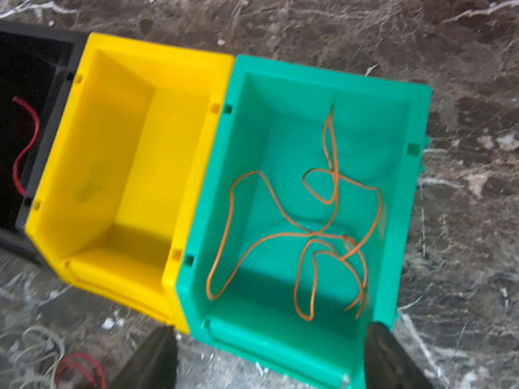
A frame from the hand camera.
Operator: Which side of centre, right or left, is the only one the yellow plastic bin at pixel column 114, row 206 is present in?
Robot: left
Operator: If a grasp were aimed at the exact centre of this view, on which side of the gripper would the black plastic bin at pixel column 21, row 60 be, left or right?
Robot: left
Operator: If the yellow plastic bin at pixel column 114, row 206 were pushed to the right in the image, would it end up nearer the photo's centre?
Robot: yes
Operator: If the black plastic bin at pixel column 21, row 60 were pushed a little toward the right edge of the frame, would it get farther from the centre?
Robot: no
